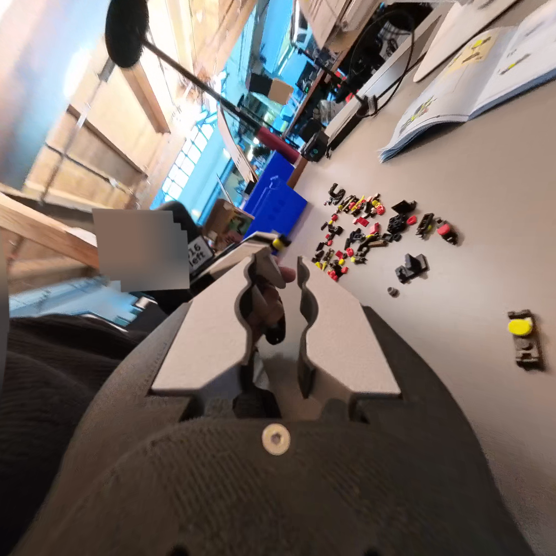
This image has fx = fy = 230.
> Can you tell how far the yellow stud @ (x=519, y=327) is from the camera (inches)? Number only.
4.5
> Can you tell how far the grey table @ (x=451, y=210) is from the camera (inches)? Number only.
7.6
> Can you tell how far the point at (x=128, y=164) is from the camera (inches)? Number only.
192.9
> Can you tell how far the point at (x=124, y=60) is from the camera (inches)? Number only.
56.7
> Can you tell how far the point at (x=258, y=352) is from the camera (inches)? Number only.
16.8
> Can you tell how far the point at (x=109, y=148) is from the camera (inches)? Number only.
163.8
